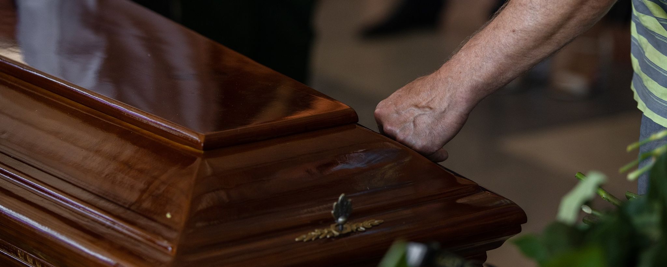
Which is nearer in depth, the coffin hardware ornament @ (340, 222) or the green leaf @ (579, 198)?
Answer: The green leaf is nearer the lens.
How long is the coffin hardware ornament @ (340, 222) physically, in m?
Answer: I'd say 0.131 m.
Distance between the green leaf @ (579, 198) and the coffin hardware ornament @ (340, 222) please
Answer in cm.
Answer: Estimated: 46.2 cm.
